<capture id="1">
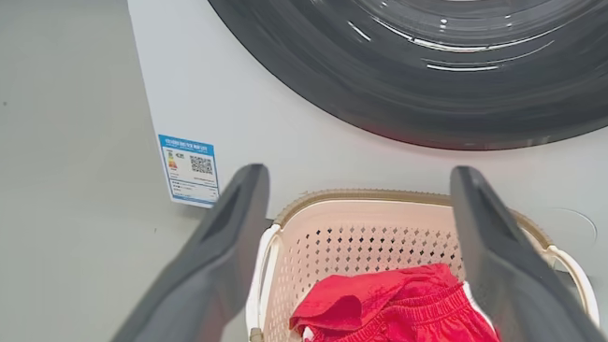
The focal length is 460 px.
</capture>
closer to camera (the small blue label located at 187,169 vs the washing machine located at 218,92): the washing machine
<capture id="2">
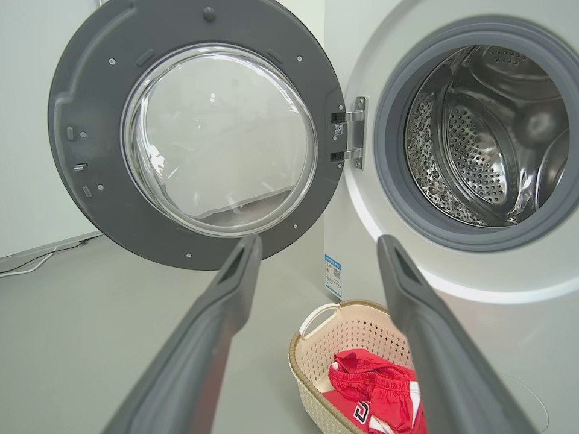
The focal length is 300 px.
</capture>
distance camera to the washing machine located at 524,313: 14.3 inches
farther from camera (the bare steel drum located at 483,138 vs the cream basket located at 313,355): the bare steel drum
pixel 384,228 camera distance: 21.3 inches
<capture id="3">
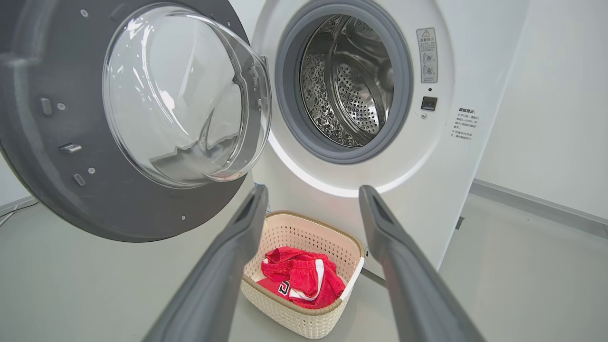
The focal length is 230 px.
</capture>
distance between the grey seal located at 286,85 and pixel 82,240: 32.3 inches
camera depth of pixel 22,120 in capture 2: 36.5 inches
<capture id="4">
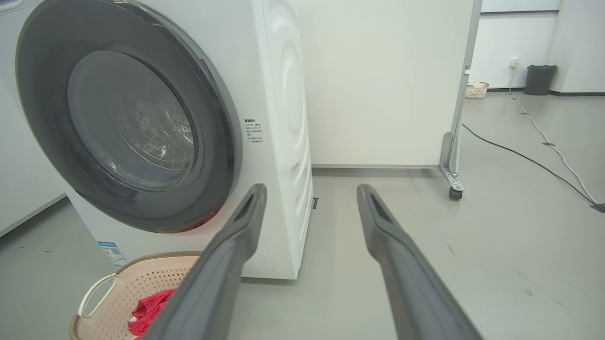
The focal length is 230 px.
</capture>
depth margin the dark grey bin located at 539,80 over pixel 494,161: 38.0 inches
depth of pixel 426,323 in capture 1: 15.9 inches
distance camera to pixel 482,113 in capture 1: 15.2 inches
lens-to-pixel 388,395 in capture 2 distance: 16.4 inches
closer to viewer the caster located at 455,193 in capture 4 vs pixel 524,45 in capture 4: the caster located at 455,193 in capture 4
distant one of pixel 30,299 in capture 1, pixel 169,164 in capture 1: pixel 169,164 in capture 1
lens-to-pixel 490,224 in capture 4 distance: 28.6 inches
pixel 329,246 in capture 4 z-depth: 28.5 inches
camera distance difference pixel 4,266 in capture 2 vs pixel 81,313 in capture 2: 10.1 inches
